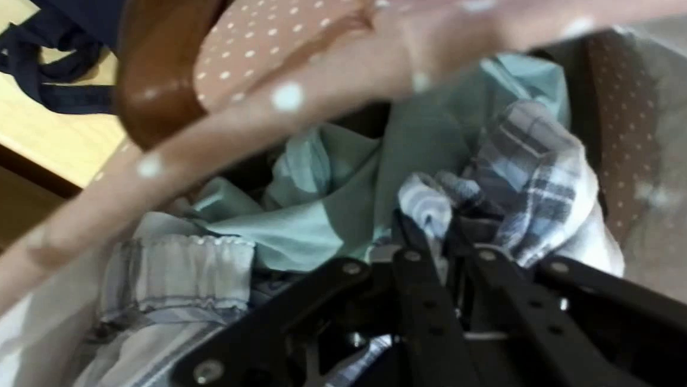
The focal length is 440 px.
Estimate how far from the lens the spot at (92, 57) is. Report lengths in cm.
Roughly 50.9 cm.
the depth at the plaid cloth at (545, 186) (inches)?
5.8 in, roughly.
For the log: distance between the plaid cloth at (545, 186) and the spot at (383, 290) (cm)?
It comes to 6.9 cm.
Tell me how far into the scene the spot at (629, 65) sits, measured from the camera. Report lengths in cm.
Its depth is about 28.1 cm.
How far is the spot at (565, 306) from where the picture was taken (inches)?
4.5 in.
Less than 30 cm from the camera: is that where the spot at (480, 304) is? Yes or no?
Yes
